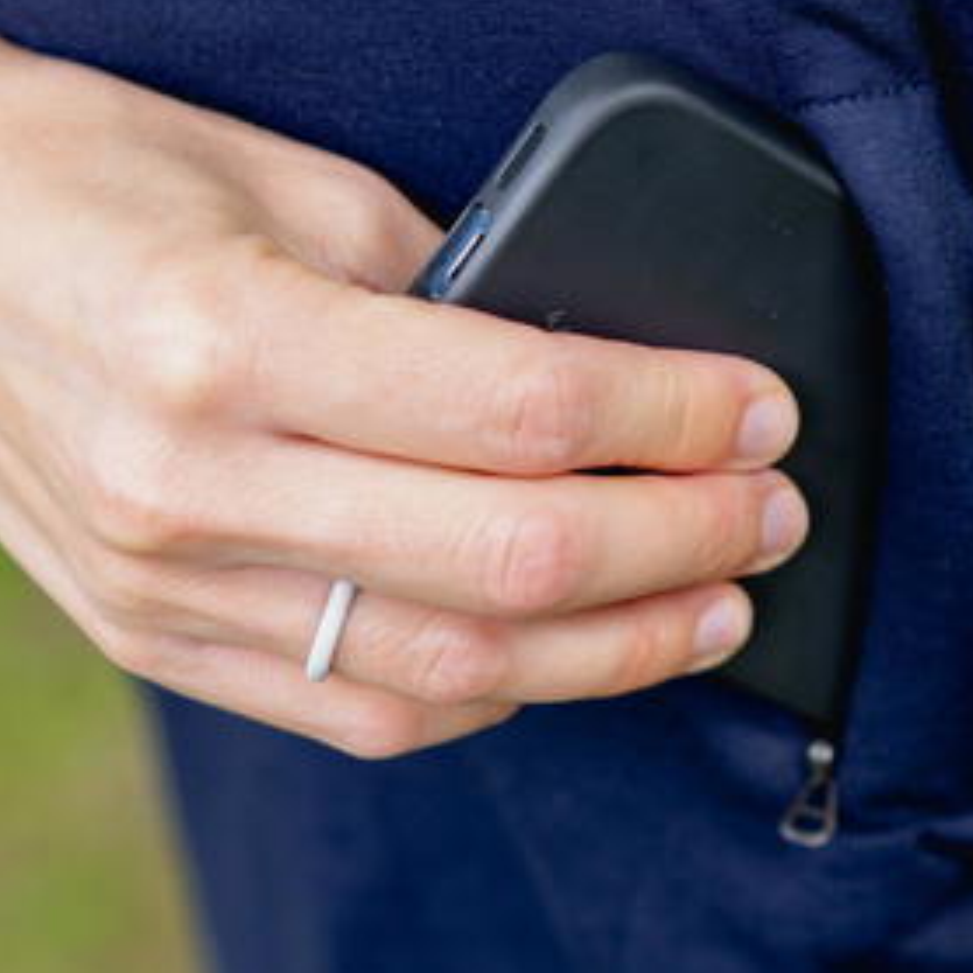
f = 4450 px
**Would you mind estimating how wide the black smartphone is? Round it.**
0.07 m.

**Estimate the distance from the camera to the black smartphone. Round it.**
0.68 m.

